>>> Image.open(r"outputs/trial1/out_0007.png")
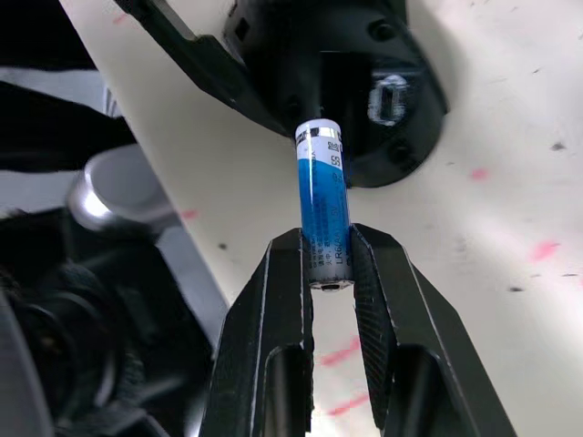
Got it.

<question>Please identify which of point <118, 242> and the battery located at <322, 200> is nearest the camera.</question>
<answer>battery located at <322, 200></answer>
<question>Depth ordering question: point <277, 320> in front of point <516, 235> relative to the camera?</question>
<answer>Yes.</answer>
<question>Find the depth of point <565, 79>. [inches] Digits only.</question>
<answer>4.9</answer>
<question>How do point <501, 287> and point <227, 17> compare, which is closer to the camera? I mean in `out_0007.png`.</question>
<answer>point <501, 287></answer>
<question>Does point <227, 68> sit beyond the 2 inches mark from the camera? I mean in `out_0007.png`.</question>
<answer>Yes.</answer>
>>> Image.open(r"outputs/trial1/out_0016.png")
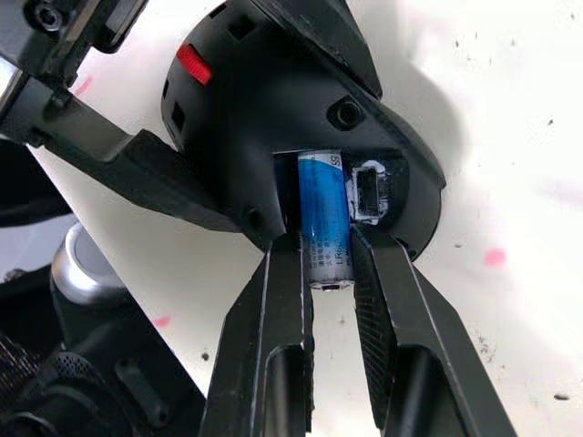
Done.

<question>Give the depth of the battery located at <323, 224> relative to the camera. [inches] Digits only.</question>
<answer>3.8</answer>
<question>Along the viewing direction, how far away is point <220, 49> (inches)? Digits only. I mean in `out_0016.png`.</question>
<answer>4.3</answer>
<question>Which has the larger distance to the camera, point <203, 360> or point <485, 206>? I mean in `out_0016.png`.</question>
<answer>point <203, 360></answer>
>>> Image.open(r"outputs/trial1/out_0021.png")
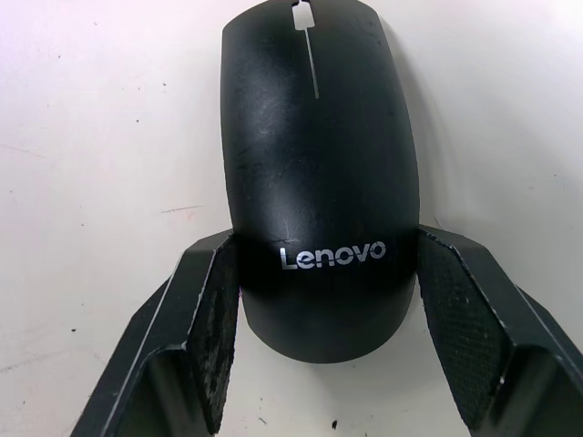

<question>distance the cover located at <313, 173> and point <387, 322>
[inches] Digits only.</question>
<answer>1.6</answer>
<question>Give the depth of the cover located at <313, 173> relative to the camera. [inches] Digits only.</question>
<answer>3.4</answer>
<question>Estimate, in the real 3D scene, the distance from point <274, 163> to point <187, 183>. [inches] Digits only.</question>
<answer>1.5</answer>
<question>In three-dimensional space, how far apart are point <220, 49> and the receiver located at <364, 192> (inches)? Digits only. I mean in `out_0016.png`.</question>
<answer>2.5</answer>
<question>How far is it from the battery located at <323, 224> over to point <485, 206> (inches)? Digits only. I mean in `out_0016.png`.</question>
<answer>2.0</answer>
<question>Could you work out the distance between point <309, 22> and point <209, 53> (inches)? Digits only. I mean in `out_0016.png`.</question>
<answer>1.5</answer>
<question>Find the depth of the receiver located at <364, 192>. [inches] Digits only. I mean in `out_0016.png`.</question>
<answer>4.1</answer>
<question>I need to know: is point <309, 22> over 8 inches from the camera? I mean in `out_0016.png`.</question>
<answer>No.</answer>
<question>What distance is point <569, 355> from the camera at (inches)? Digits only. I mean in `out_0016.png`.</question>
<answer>4.0</answer>
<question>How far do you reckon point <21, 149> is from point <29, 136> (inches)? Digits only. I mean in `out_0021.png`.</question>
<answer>0.2</answer>
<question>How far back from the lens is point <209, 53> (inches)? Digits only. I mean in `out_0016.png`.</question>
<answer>4.4</answer>
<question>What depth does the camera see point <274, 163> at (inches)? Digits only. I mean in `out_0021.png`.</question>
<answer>3.5</answer>
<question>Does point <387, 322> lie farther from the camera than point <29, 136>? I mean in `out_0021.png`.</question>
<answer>No.</answer>
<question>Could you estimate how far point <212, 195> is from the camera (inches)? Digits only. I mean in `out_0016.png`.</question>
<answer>4.6</answer>
